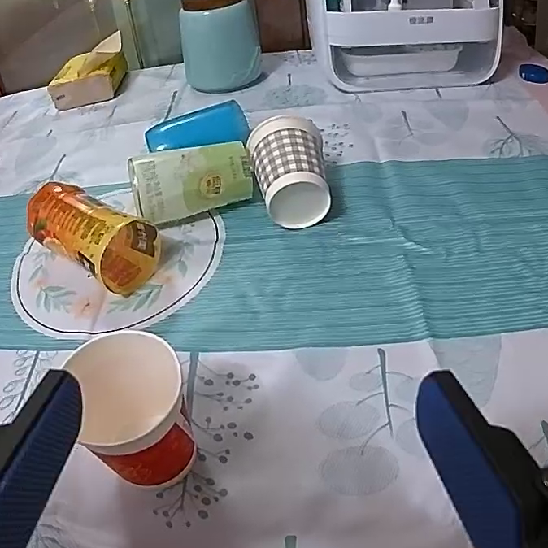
Query: Suppose the arm on whichever side of the frame is closer handles the tissue box seen at (91, 78). Is that the right-side arm?
Result: no
Query: For the grey checked paper cup and the teal canister to be equally far from the camera by moving only the grey checked paper cup, should the grey checked paper cup go away from the camera or toward the camera?
Result: away from the camera
Query: For a person standing where the camera is and facing the same way, which hand, left or right, is nearer to the tissue box seen at (91, 78)?
Result: left
